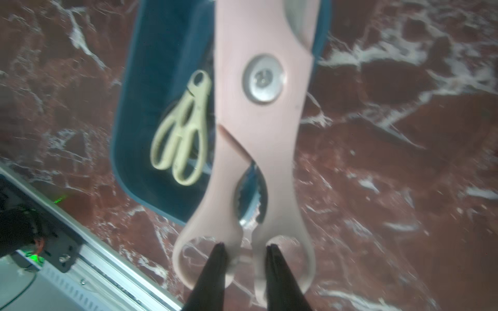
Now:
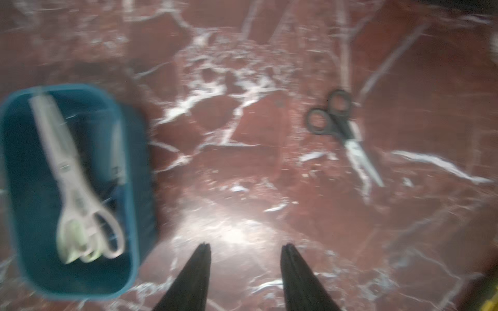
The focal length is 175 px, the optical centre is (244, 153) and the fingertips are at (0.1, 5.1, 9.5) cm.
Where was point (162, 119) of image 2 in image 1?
[323, 59]
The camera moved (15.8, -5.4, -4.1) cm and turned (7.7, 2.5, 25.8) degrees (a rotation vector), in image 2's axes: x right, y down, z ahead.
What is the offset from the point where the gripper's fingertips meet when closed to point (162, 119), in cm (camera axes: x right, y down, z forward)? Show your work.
Match in image 1: (323, 59)
Lens distortion: small
With the camera's turn undone = (323, 59) rotated by (-7.7, -2.5, -25.8) degrees = (270, 67)
Shift in x = 270 − 162 = 108 px
Pixels from centre = 270 − 244 = 26 px
Depth = (focal length × move right − pixels from centre × move ahead) ÷ shift = (175 × 15.8 − 26 × (-4.1)) ÷ 108 = (2765 − (-106.6)) ÷ 108 = 2871.6 ÷ 108 = 26.6 cm
Right of the camera ≈ -12.5 cm
Down from the camera ≈ -4.8 cm
From the fingertips = (right, down, depth) − fingertips = (-12.5, -4.8, 26.6) − (0.1, 5.1, 9.5) = (-12.6, -9.9, 17.1) cm
Would closing now pinch that exact spot? no
